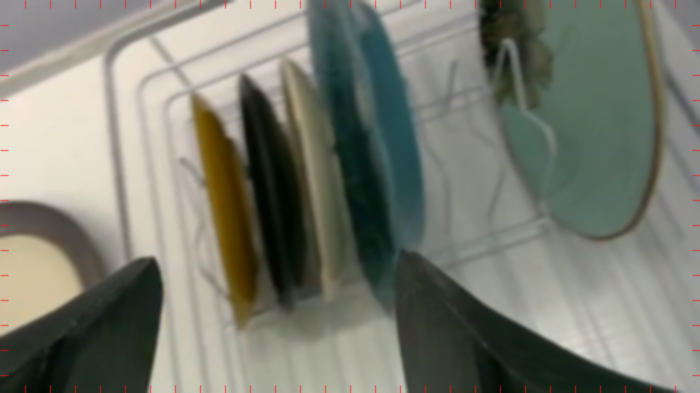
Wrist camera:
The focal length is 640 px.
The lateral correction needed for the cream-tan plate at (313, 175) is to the right.
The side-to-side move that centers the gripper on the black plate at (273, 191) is 8 mm to the left.
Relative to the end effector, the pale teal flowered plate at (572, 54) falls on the right.
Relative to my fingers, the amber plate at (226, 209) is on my left.
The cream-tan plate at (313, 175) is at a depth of 320 mm.
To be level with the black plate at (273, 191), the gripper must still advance 128 mm.
